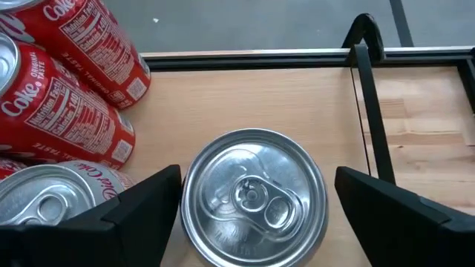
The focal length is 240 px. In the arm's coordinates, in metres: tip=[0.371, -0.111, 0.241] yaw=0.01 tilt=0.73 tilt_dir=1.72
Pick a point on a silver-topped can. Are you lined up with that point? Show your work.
Silver-topped can: pixel (252, 196)
Where the gripper would land if it went straight down: (265, 175)
Offset right in the image ≈ -0.004 m
Offset up in the image ≈ -0.011 m
Image right, in the arm's axes = (cos(yaw), sin(yaw)) = (cos(0.01), sin(0.01)) = (1.000, 0.010)
Image up, in the arm's axes = (-sin(yaw), cos(yaw)) = (-0.010, 1.000)
Move = offset right × image right + offset up × image up = -0.004 × (1.000, 0.010) + (-0.011) × (-0.010, 1.000) = (-0.004, -0.011) m
New position = tip + move = (0.371, -0.111) + (-0.004, -0.011) = (0.367, -0.122) m
Distance to move = √((-0.004)² + (-0.011)²) = 0.012 m
Lined up (within 0.02 m)? 0.012 < 0.02, so yes
